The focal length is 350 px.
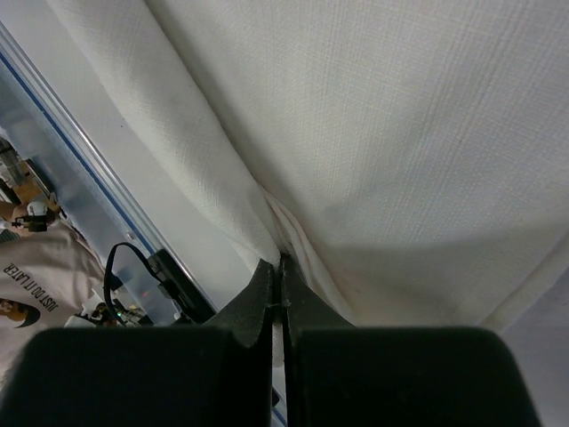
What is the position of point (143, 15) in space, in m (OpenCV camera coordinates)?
(-0.052, -0.074, 0.128)

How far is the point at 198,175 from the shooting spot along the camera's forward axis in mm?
134

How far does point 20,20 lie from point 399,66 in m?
0.307

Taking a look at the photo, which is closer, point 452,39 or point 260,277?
point 452,39

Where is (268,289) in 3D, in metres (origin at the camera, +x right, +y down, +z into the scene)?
(-0.004, 0.022, 0.104)

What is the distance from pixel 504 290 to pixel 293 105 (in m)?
0.078

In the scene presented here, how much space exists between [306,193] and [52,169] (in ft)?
1.859

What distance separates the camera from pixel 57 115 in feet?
1.096

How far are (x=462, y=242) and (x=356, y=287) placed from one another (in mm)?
55

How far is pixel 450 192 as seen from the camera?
86 millimetres

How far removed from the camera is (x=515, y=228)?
0.260 feet

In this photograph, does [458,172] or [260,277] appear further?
[260,277]

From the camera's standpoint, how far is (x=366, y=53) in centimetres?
8.1

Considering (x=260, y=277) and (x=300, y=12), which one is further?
(x=260, y=277)

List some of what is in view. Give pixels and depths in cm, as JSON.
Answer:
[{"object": "metal rail", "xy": [62, 124], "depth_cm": 34.0}]

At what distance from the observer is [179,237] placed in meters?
0.282

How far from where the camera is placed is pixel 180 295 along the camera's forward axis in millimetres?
353

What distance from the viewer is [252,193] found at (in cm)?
13.7
